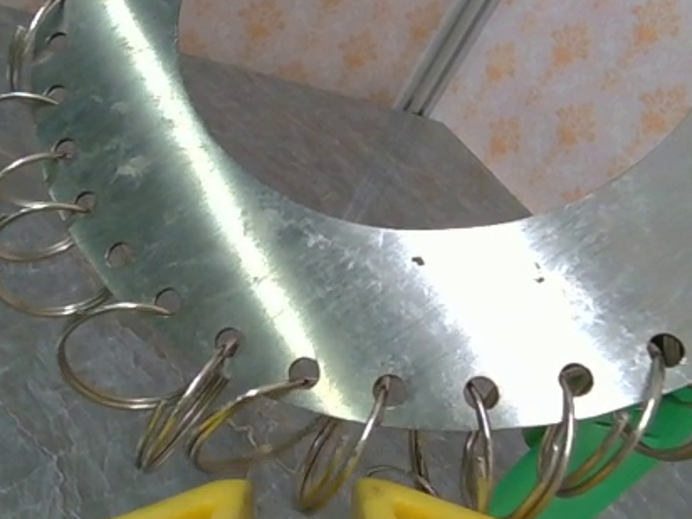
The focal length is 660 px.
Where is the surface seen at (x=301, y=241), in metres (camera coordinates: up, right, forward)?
(0.003, -0.007, 0.094)

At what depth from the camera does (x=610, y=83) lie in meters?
0.706

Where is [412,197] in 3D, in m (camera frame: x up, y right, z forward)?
(0.058, 0.061, 0.625)

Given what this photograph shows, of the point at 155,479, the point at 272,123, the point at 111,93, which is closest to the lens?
the point at 111,93

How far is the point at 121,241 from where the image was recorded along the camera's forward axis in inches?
3.86

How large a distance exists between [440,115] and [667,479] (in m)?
0.568

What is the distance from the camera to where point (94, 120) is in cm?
10.5

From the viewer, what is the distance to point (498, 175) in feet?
2.651

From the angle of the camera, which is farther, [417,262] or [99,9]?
[99,9]

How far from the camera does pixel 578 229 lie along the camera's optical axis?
9.0 cm

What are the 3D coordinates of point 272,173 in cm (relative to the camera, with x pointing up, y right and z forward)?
(6.9, -6.0, 52.9)

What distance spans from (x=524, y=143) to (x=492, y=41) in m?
0.150

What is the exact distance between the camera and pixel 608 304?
0.283 ft

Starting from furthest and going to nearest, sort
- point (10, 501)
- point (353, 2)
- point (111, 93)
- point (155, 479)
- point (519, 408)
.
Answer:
1. point (353, 2)
2. point (155, 479)
3. point (10, 501)
4. point (111, 93)
5. point (519, 408)

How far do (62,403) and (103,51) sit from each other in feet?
0.674

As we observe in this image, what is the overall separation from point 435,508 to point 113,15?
0.310ft

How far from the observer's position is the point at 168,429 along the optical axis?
9.5 centimetres

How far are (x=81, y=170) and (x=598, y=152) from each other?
0.687m

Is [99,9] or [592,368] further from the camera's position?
[99,9]

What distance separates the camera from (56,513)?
0.235 m

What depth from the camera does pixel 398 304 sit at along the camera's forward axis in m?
0.089

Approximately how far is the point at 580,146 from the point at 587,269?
0.687 m

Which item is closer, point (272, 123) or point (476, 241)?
point (476, 241)
